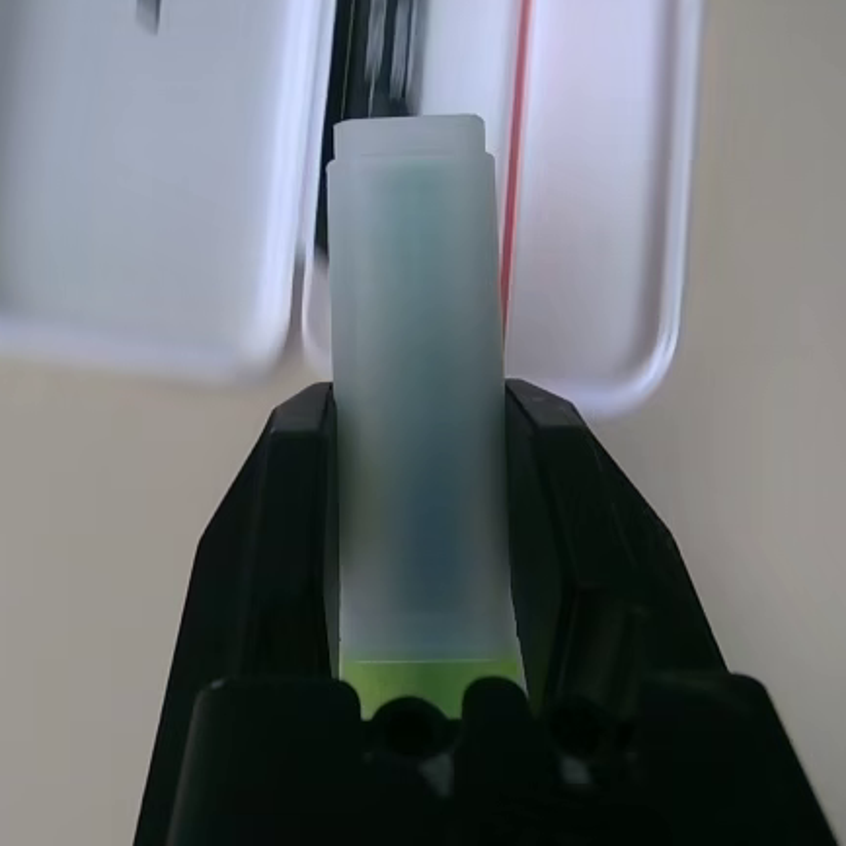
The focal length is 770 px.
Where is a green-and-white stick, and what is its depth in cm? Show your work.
Location: (418, 322)
Endpoints: (338, 419), (503, 412)
Size in pixels = sqrt((503 - 338)**2 + (419 - 412)**2) = 165 px
Physical size ~ 2.3 cm
Depth = focal length * physical size / size in pixels = 770 * 2.3 / 165 = 10.7 cm
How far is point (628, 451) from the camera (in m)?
0.17
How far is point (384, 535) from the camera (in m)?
0.10
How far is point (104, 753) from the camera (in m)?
0.21
